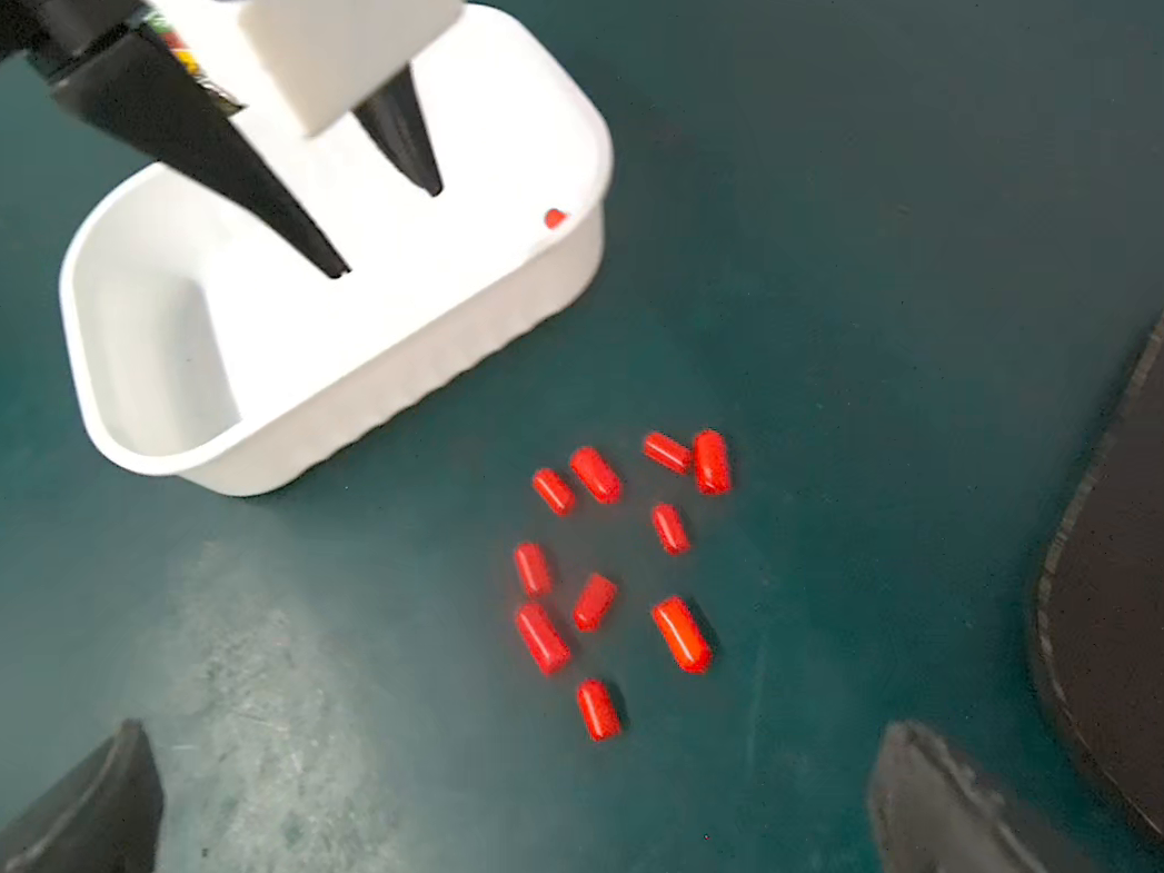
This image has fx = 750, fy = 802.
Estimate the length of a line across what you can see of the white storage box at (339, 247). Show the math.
Actual size ~ 25.4 cm
Edges: (81, 409), (583, 95)
Apparent size = sqrt((583 - 81)**2 + (409 - 95)**2) = 592 px
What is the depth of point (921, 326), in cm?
33.1
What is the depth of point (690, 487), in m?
0.318
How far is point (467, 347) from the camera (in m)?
0.341
